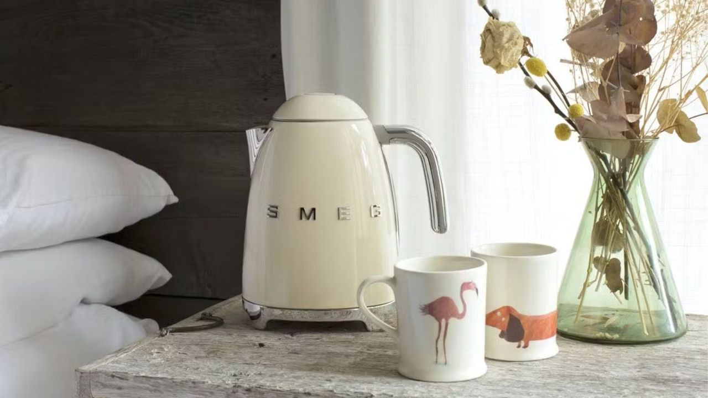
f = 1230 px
Operator: How far are the green glass vase at pixel x=619, y=257 and the kettle base at pixel x=318, y=315 from each other? Round it. Tell me briefly.
Robot: It comes to 1 ft.
Operator: Which is largest, the mug with dog illustration at pixel x=520, y=301 or the kettle lid? Tell me briefly.
Robot: Looks like the mug with dog illustration.
Operator: What's the 3D distance the mug with dog illustration at pixel x=520, y=301 to the kettle lid at pixel x=319, y=108? Round it. Tell me briefly.
Robot: Around 1 ft.
